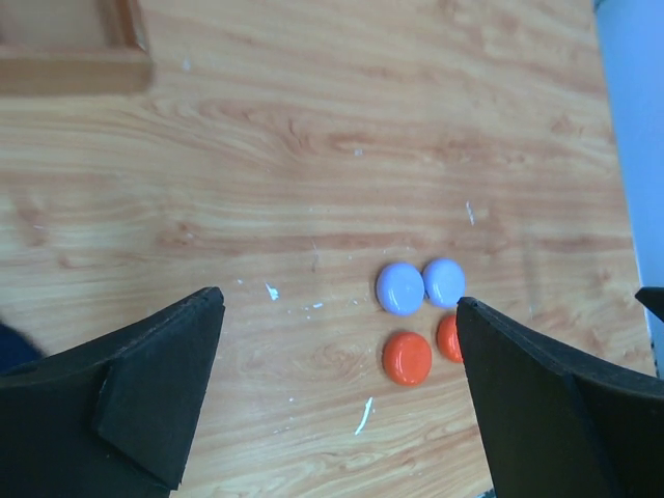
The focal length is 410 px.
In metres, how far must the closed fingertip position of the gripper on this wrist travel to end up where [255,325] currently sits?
0.183

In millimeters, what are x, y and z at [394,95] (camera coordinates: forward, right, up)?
(424, 59, 165)

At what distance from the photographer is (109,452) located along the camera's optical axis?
0.080m

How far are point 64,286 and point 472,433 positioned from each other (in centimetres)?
38.9

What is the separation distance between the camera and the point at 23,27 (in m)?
0.261

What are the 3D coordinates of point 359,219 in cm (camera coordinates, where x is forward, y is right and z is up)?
(38.0, 2.0, 3.1)

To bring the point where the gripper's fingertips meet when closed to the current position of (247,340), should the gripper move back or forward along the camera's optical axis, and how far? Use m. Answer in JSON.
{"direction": "forward", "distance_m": 0.162}

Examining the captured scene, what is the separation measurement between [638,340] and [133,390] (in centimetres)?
74.1

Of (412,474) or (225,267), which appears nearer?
(225,267)

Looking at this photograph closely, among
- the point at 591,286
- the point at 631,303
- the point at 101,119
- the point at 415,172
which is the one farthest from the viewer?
the point at 631,303

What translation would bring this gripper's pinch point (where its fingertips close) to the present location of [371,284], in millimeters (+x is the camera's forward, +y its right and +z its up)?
(228, 32, -11)

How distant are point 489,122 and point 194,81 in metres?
0.351

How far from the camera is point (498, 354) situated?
10.9cm

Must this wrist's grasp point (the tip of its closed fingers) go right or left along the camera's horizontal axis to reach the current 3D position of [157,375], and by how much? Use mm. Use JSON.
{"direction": "left", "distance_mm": 44}

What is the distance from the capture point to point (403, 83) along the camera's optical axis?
433 mm

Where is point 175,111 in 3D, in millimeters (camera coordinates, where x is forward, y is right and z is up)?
(307, -124, 108)

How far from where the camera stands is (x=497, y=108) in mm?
511

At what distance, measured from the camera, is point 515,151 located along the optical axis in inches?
20.42

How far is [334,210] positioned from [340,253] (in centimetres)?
4.0

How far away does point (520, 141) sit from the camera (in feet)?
1.730

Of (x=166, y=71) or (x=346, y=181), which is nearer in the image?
(x=166, y=71)

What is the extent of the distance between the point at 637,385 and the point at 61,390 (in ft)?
0.325

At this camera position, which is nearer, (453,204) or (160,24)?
(160,24)

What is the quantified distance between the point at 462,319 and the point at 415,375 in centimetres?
24.1

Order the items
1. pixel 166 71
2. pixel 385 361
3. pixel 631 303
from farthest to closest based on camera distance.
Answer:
pixel 631 303 > pixel 385 361 > pixel 166 71

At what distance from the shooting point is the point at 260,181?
0.335 m

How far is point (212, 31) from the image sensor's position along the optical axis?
33.0 centimetres
